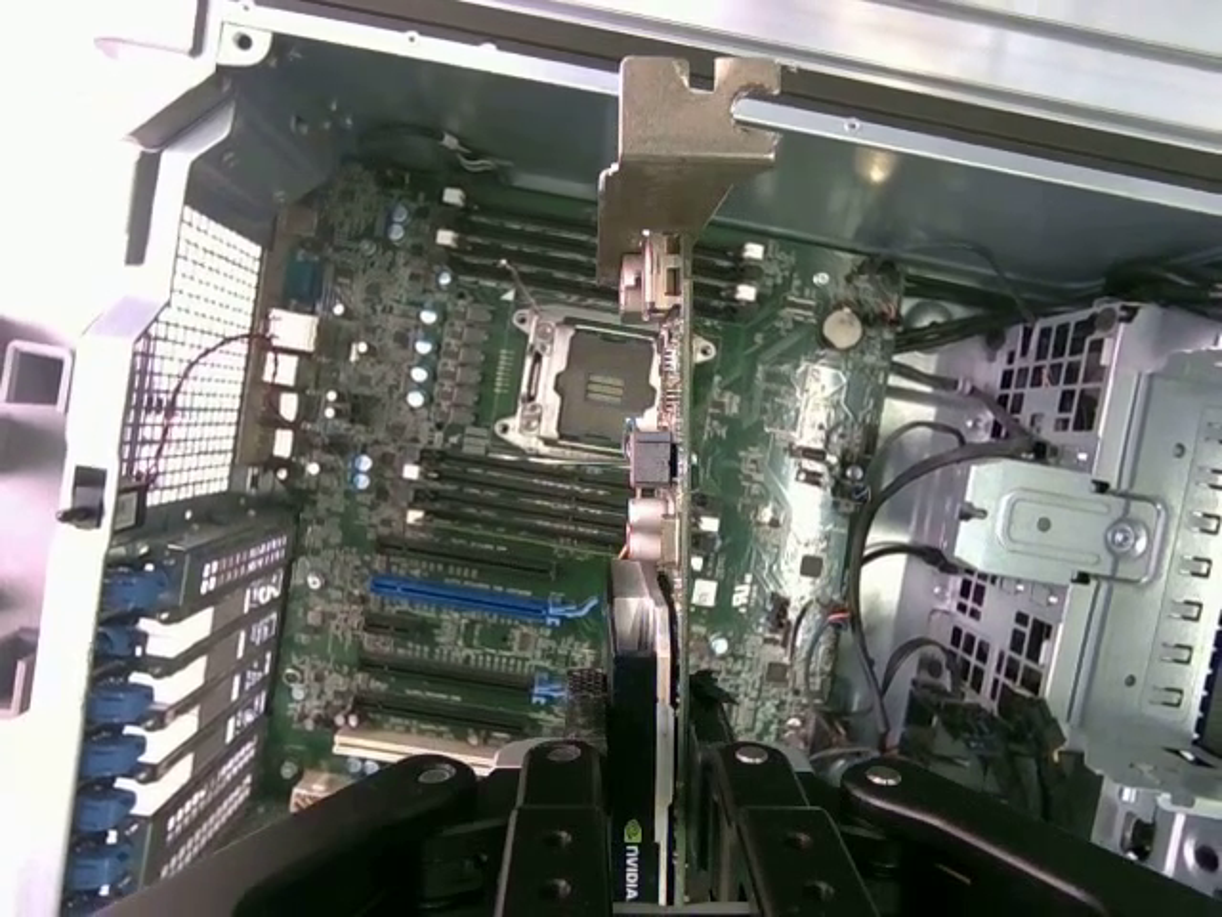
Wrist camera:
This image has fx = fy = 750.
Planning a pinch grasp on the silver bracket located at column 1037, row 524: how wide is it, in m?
Approximately 0.048m.
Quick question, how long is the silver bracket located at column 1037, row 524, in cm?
Approximately 8.7cm.
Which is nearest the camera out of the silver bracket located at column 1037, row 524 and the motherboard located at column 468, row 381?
The silver bracket.
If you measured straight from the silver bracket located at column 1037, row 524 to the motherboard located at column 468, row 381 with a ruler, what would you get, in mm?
Approximately 267mm.
